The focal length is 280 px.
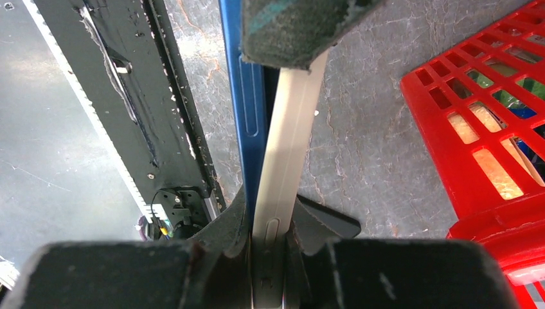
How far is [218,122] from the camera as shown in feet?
1.20

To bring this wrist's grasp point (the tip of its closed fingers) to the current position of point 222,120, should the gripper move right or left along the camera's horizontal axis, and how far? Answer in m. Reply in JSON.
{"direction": "left", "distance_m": 0.062}

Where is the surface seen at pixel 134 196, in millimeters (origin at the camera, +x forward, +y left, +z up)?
(456, 227, -68)

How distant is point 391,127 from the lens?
1.148 feet

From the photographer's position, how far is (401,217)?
17.46 inches

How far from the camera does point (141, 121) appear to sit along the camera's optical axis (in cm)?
36.9

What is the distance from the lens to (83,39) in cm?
30.8

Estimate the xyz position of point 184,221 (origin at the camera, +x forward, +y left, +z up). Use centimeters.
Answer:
(46.9, 14.7, -11.3)

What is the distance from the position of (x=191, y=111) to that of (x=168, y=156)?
0.284ft

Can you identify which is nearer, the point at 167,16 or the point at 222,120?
the point at 167,16

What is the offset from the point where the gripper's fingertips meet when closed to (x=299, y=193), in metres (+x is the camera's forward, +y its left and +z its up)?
(0.278, -0.045, -0.041)

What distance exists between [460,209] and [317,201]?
0.29 m

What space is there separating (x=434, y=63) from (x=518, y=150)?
0.16 metres

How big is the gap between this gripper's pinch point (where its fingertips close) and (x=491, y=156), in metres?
0.13

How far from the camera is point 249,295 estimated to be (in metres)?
0.10

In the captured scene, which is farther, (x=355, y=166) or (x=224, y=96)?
(x=355, y=166)

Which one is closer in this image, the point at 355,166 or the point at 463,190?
the point at 463,190

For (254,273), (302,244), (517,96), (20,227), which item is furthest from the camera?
(20,227)

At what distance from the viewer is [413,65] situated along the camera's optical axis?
0.30 metres

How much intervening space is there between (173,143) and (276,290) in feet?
1.08

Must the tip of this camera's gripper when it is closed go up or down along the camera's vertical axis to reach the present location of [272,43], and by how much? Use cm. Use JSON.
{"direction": "up", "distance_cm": 3.8}

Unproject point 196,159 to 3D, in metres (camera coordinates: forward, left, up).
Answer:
(0.402, 0.109, -0.007)

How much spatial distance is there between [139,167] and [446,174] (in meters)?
0.39

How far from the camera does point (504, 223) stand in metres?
0.12

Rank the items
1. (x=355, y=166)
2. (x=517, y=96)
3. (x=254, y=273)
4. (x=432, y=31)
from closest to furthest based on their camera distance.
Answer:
(x=254, y=273) < (x=517, y=96) < (x=432, y=31) < (x=355, y=166)

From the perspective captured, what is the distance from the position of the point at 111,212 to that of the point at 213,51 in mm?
352

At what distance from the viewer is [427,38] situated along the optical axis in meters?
0.28
